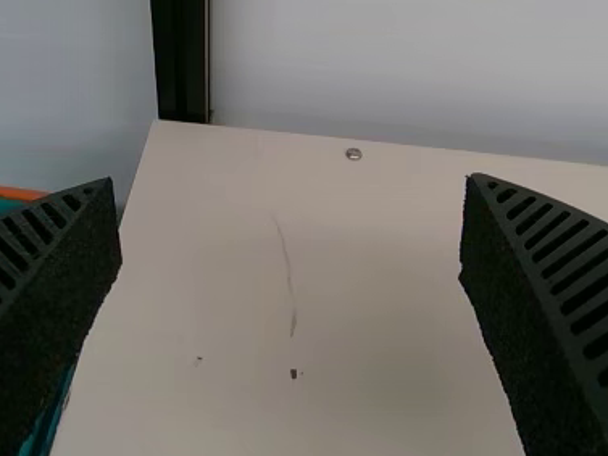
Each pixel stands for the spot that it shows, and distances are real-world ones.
Distance from the point at <123, 184> to the point at <160, 392>?
About 34.1 centimeters.
Let me know the depth of the point at <123, 184>.
About 68.0 centimeters.
camera to the point at <147, 403> longer than camera to the point at <329, 140>? (Y/N)
N.
The point at <160, 392> nearer to the lens than the point at <455, 79>? (Y/N)
Y.
Estimate how far from the lens the point at <515, 47> is.
About 53.3 centimeters.
In this image, is the point at <533, 62> over 90 centimeters away from the camera? (Y/N)
N.
The point at <533, 62> is how far from the point at <455, 79>?
About 6.9 centimeters.
